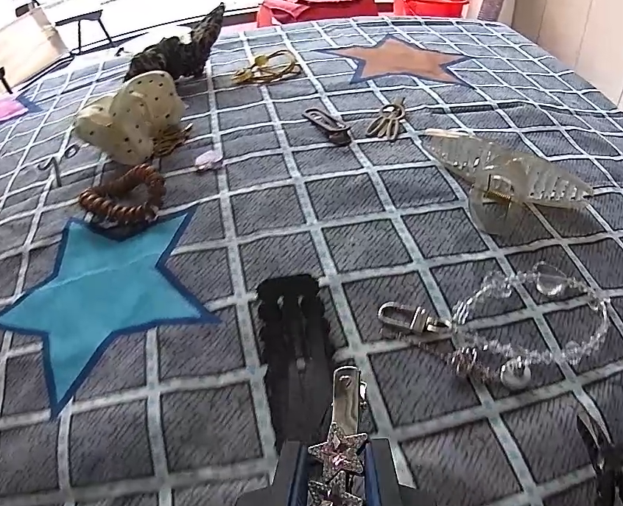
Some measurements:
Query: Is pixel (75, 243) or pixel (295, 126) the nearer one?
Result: pixel (75, 243)
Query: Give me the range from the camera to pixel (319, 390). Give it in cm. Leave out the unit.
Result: 16.6
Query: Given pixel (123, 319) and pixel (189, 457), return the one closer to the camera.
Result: pixel (189, 457)
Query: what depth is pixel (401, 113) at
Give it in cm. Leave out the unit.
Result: 32.4
